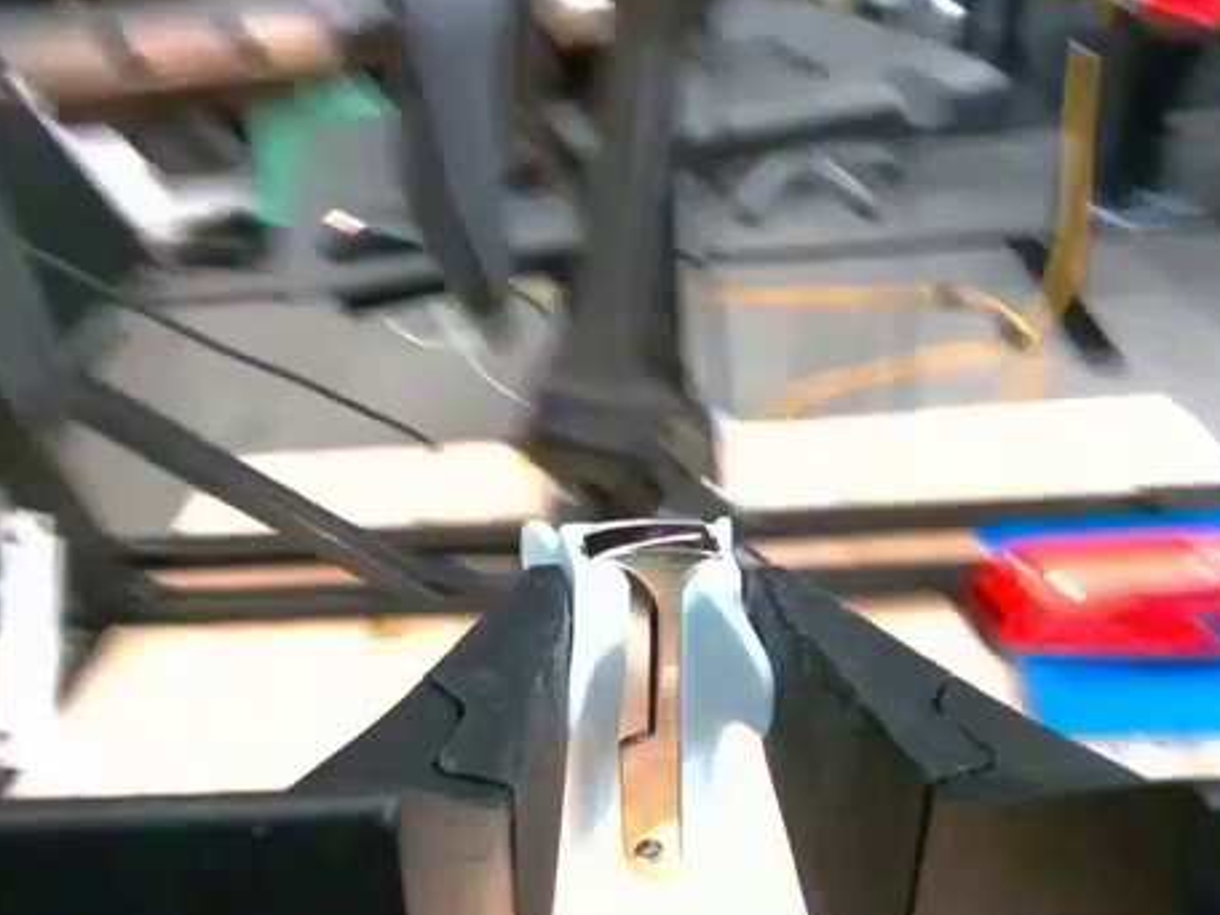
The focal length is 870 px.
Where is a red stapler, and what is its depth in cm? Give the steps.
Location: (1151, 595)
Edge pixels: (1134, 531), (1134, 656)
Size in the image = 656 − 531 = 125 px
True size ≈ 6.7 cm
Distance from the camera = focal length × true size ÷ size in the image = 870 × 6.7 ÷ 125 = 46.6 cm
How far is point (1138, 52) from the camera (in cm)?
221.1
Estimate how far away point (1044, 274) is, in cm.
220.6
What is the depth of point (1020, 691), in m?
0.482
